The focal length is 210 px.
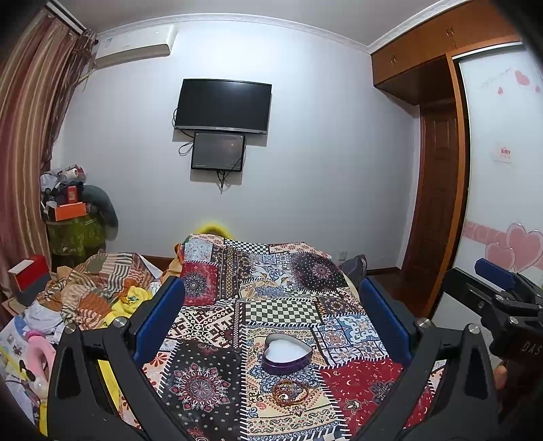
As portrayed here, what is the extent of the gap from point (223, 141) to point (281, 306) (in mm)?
1292

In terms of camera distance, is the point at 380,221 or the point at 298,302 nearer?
the point at 298,302

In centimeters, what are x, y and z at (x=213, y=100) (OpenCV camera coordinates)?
(-44.9, -91.0, 138.2)

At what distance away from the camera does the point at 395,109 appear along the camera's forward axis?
68.94 inches

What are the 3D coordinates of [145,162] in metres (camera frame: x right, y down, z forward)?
(-1.030, -0.455, 1.429)

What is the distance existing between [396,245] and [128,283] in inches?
98.13

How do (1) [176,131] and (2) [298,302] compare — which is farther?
(1) [176,131]

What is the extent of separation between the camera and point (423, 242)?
1742 mm

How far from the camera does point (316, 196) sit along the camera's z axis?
1775 millimetres

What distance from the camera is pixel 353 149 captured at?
174.7cm

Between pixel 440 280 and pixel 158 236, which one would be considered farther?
pixel 158 236

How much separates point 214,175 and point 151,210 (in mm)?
607

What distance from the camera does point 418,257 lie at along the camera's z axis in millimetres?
1787

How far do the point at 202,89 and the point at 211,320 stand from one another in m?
1.591

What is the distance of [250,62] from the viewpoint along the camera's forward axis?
141.5 centimetres

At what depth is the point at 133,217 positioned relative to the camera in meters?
1.490

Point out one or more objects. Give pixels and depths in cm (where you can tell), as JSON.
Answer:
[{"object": "open purple heart-shaped tin", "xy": [287, 352], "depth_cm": 34.3}, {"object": "patchwork bedspread", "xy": [279, 310], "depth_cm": 53.1}, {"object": "bracelet", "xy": [289, 392]}]

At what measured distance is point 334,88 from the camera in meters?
1.596
